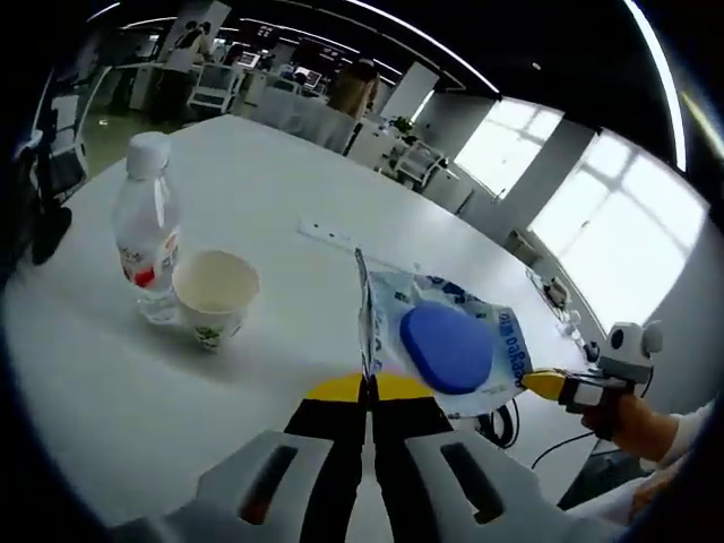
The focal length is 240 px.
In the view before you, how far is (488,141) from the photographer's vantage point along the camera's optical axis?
332.4cm

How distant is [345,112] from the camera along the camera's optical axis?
2.17m

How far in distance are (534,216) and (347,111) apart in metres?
2.45

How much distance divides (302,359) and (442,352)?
148 millimetres

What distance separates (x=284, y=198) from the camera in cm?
44.4

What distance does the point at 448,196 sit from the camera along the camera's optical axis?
328.9 cm

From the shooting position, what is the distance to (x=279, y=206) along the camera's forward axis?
41.8 centimetres

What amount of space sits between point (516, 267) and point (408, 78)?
216.03 inches

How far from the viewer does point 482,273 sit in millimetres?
725

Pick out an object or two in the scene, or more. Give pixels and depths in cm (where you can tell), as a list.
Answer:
- water bottle [147,221]
- white strip [326,234]: 42.8 cm
- counter [272,204]: 40.9 cm
- paper cup [213,294]: 18.4 cm
- pouch [447,339]: 18.3 cm

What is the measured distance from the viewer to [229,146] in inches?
19.37

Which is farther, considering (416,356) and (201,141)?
(201,141)

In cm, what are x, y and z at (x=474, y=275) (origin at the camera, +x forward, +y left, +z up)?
(67.1, -31.9, -1.9)

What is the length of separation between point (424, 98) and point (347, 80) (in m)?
3.82

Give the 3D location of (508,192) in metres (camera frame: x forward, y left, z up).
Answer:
(2.739, -1.907, 1.036)

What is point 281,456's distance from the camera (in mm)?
48

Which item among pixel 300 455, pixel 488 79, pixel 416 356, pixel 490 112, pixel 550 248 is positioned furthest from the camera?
pixel 490 112

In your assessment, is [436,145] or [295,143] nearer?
[295,143]
